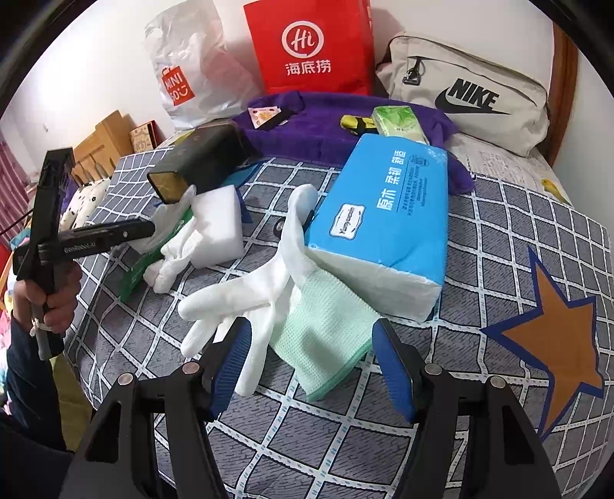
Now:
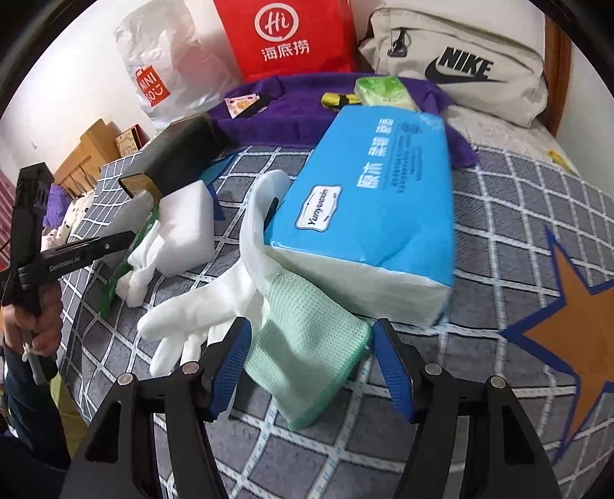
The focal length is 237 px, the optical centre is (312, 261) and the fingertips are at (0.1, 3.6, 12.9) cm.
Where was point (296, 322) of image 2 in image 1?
[322, 311]
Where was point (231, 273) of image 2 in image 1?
[265, 268]
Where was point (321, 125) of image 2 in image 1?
[341, 146]
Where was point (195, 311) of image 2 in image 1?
[233, 297]
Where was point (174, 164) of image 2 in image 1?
[205, 167]
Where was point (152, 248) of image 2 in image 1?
[189, 241]
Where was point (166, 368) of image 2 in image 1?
[196, 348]
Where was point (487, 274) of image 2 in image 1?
[473, 284]
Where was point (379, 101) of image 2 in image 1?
[393, 129]
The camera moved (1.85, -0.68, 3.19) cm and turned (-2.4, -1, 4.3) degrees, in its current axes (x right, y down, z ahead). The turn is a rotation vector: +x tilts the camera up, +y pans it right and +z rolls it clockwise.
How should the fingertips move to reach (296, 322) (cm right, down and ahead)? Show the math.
In image 1: (322, 311)
Lens distortion: small
Without the rotation = (322, 311) rotated by (2.4, 1, -4.3) degrees = (329, 300)
Disparity in x = 329 − 296 = 33 px
Pixels from centre = 329 − 312 = 17 px
Depth = (focal length × move right − pixels from centre × move ahead) ÷ disparity = (237 × 1.85 − 17 × 3.19) ÷ 33 = (438.45 − 54.23) ÷ 33 = 384.22 ÷ 33 = 11.6 cm
Right of the camera = (x − centre x) × depth ÷ focal length = (296 − 312) × 11.6 ÷ 237 = -0.8 cm
Down from the camera = (y − centre y) × depth ÷ focal length = (322 − 261) × 11.6 ÷ 237 = 3.0 cm
From the fingertips = (right, down, depth) − fingertips = (-0.8, 3.0, 11.6) − (0.1, 3.6, 12.9) = (-0.9, -0.6, -1.3) cm
Between the fingers? yes
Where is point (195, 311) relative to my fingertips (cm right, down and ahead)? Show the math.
In image 1: (233, 297)
Lens distortion: too large to triangulate
Depth ≈ 12.3 cm
Right of the camera ≈ -6.7 cm
Down from the camera ≈ 2.9 cm
From the fingertips = (right, down, depth) − fingertips = (-6.7, 2.9, 12.3) − (0.1, 3.6, 12.9) = (-6.8, -0.7, -0.6) cm
Between the fingers? no
